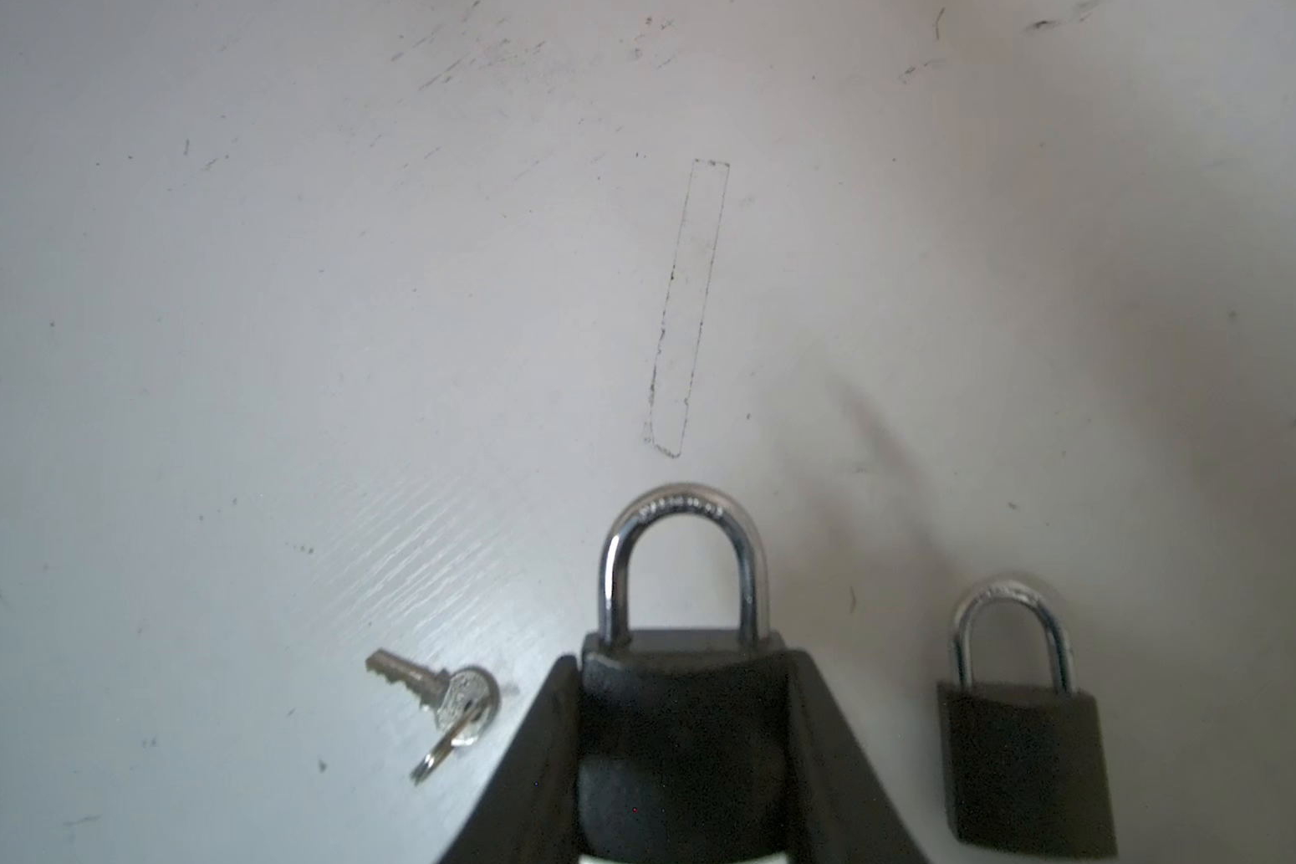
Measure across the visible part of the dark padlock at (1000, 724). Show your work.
Actual size ≈ 3.3 cm
Endpoints: (941, 733), (1097, 712)
Size in the image = √((1097 − 941)² + (733 − 712)²) = 157 px
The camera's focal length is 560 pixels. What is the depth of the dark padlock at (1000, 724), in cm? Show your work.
Depth = focal length × actual size / size in the image = 560 × 3.3 / 157 = 11.8 cm
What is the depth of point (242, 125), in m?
0.22
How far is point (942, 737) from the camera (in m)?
0.13
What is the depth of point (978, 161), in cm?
17.1
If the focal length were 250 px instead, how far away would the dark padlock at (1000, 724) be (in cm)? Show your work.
Depth = focal length × actual size / size in the image = 250 × 3.3 / 157 = 5.3 cm
